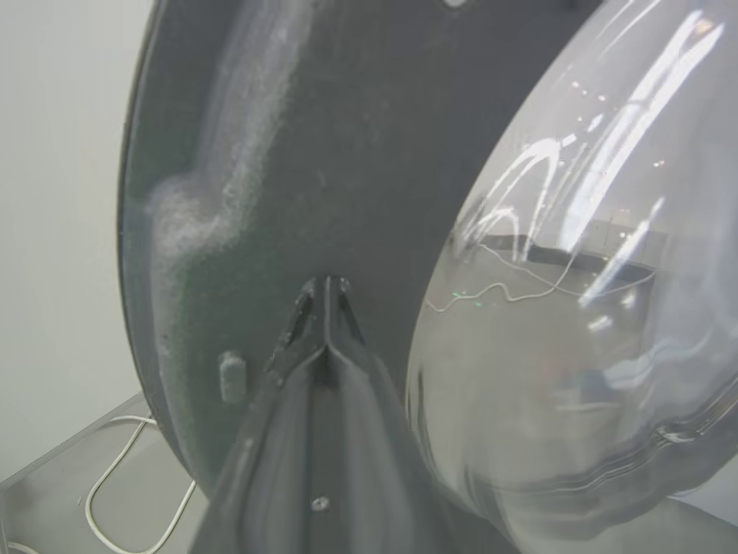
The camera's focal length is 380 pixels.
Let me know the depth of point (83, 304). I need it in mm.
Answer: The camera is 599 mm from point (83, 304).
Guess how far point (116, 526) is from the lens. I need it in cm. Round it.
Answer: Approximately 61 cm.
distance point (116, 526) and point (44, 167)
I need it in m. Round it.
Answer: About 0.60 m apart.
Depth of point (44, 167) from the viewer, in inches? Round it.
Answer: I'd say 18 in.
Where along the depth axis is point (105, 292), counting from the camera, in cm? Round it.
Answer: About 62 cm.
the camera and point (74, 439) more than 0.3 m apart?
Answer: yes
